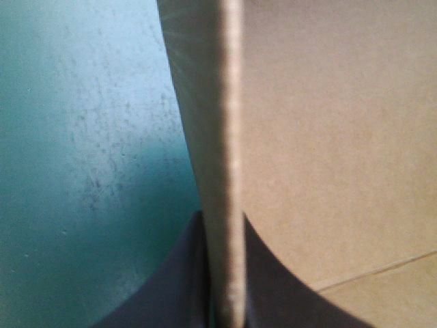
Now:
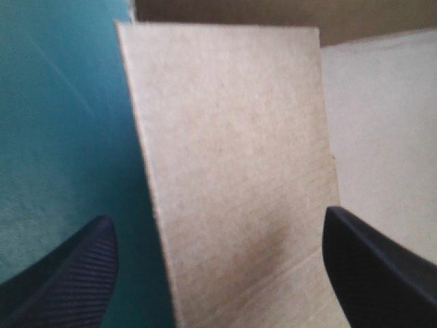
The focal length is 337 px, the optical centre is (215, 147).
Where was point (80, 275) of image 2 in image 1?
on the gripper
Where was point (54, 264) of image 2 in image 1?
on the gripper
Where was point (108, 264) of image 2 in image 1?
on the gripper
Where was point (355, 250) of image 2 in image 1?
on the gripper
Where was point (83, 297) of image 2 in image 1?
on the gripper
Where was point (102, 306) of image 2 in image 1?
on the gripper
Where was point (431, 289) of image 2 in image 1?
on the gripper
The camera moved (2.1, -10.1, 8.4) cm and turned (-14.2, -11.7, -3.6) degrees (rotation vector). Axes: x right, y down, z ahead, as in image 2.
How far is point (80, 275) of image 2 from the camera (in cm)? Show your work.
In image 1: it moves with the camera, so can't triangulate
Estimated depth ≈ 9.1 cm
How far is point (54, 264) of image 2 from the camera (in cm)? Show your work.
In image 1: it moves with the camera, so can't triangulate
Estimated depth ≈ 8.5 cm
